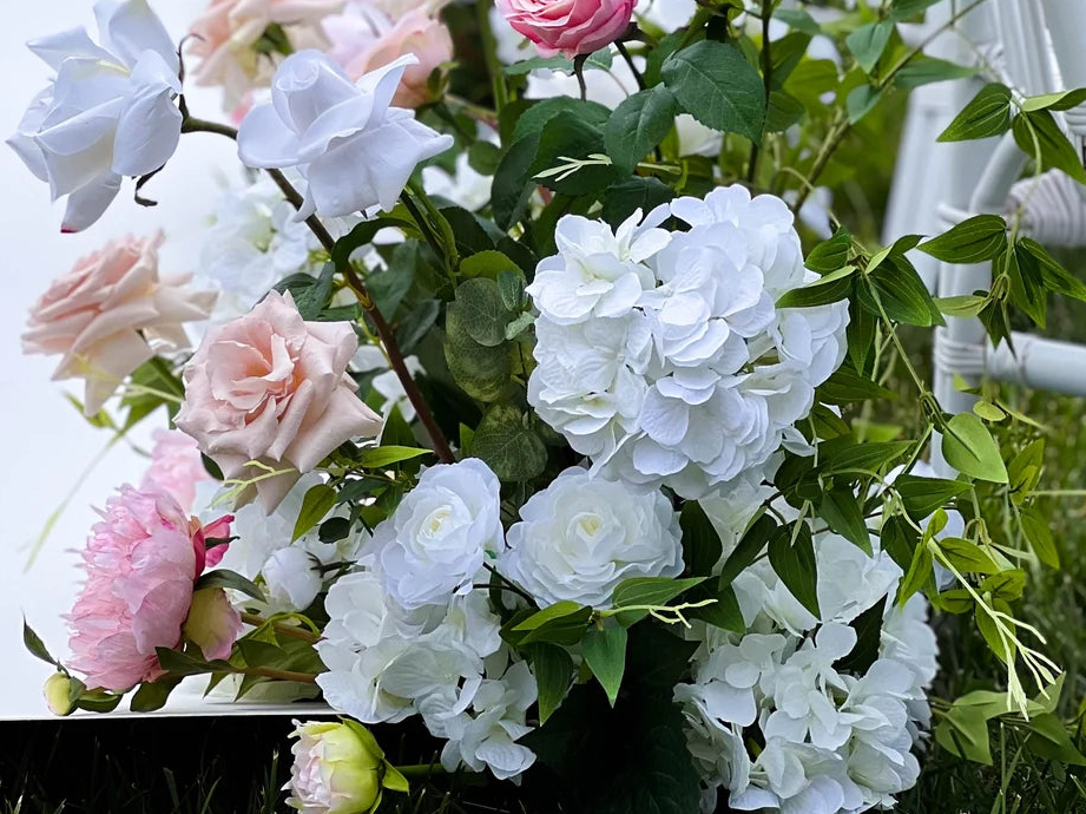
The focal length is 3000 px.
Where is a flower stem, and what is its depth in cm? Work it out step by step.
Position in the image: (353, 286)
Opposite edges: (183, 105), (452, 459)
Size in the image = sqrt((452 - 183)^2 + (459 - 105)^2) = 445 px
True size ≈ 22.7 cm
Depth = focal length * true size / size in the image = 3000 * 22.7 / 445 = 153.0 cm
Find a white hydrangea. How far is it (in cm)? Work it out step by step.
Position in the image: (679, 341)
Opposite edges: (538, 408), (807, 277)
Size in the image = sqrt((807 - 538)^2 + (408 - 277)^2) = 299 px
True size ≈ 14.4 cm
Depth = focal length * true size / size in the image = 3000 * 14.4 / 299 = 144.5 cm
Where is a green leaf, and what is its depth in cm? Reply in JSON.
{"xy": [633, 770], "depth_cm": 153.0}
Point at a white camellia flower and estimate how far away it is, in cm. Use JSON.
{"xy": [103, 109], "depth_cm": 140.4}
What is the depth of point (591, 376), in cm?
144.1
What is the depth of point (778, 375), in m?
1.45
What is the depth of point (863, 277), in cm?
146.6
